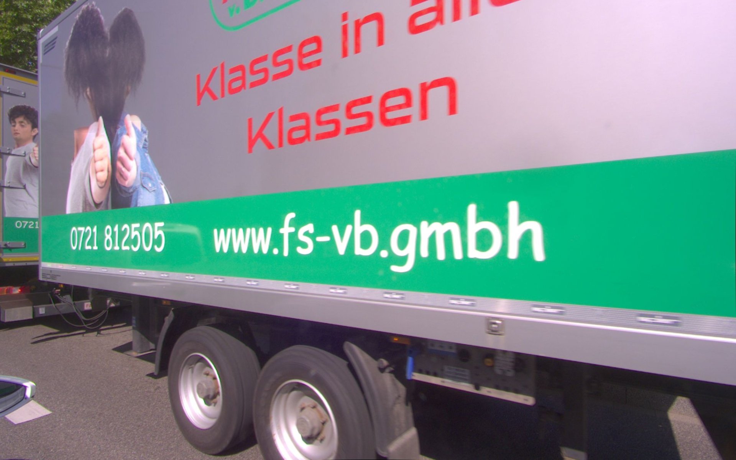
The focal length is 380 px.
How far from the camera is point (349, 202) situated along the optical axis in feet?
6.23

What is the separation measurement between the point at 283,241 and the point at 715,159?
1.79 metres

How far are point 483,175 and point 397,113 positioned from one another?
433mm

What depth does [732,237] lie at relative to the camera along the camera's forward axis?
1.09m

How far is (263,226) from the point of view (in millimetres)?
2183

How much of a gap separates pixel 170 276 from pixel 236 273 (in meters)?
0.67

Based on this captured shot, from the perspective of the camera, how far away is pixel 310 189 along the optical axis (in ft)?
6.50

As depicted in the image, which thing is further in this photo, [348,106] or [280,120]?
[280,120]

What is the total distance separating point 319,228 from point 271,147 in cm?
57

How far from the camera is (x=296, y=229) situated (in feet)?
6.70

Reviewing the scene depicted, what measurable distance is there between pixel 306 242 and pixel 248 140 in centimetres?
73

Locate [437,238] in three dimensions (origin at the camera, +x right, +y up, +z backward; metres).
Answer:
(0.28, -0.01, -1.53)

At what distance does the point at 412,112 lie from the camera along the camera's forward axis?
1.52m

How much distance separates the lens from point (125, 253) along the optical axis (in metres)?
5.90

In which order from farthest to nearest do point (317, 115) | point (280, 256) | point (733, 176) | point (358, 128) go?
point (280, 256), point (317, 115), point (358, 128), point (733, 176)

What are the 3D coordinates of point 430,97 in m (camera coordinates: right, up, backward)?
(0.25, 0.54, -1.51)

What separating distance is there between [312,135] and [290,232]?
0.52 m

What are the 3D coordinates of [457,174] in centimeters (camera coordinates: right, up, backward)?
(33, 22, -141)

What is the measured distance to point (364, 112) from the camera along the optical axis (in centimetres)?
159

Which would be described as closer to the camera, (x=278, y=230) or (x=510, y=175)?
(x=510, y=175)

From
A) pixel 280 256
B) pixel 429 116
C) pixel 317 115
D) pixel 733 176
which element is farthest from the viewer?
pixel 280 256

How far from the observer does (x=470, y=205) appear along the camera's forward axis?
138cm

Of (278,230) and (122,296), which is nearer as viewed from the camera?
(278,230)
